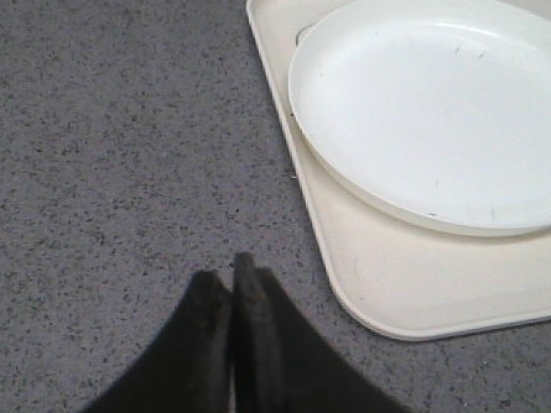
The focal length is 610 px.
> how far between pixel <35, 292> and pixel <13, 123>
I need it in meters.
My estimate is 0.114 meters.
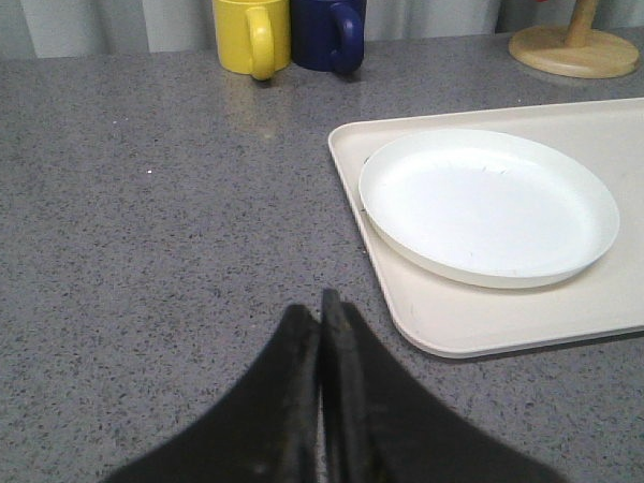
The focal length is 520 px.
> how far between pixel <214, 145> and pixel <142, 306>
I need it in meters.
My estimate is 0.199 meters.
